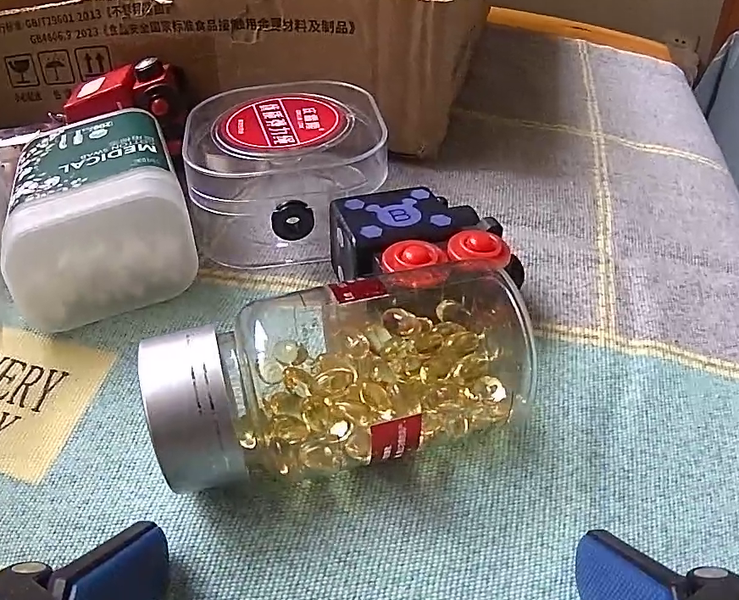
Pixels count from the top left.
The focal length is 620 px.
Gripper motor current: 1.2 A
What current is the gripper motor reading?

The gripper motor current reads 1.2 A.

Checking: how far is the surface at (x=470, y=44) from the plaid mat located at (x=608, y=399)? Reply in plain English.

The Euclidean distance from the surface at (x=470, y=44) to the plaid mat located at (x=608, y=399) measures 23.4 centimetres.

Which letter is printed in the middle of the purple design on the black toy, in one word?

B

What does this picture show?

A clear jar of golden capsules lies on its side on a cloth-covered surface, with toy vehicles, plastic containers and a cardboard box behind it and gripper tips at the bottom edge.

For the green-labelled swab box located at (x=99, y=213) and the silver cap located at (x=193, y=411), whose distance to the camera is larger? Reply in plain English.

Of the green-labelled swab box located at (x=99, y=213) and the silver cap located at (x=193, y=411), the more remote from the camera is the green-labelled swab box.

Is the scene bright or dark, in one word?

Bright

